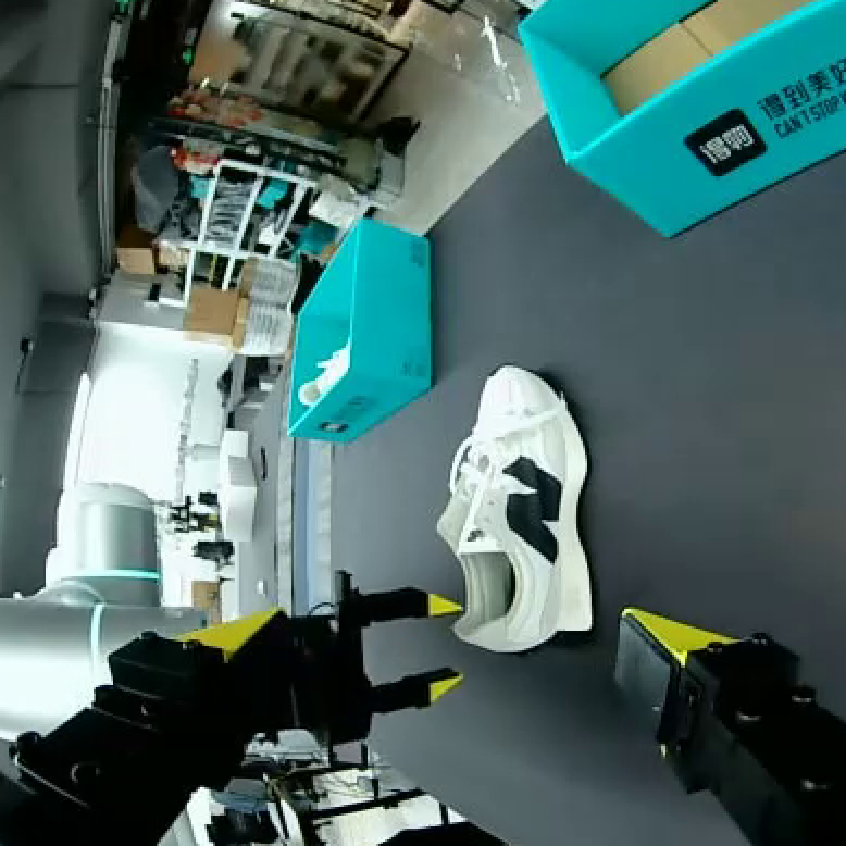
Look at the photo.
- If this photo were mirrored horizontally, would the shoe at pixel x=509, y=533 appear to the left or right of the teal shoebox at pixel x=370, y=301?
= left
- So that the arms' paths don't cross, which object should the right-hand arm in the image handle, the teal shoebox at pixel x=370, y=301 or the shoe at pixel x=509, y=533?
= the shoe
- With only the camera's flash lighting them and equally reflective surfaces, which should I tell someone will look brighter, the shoe at pixel x=509, y=533 or the teal shoebox at pixel x=370, y=301?
= the shoe
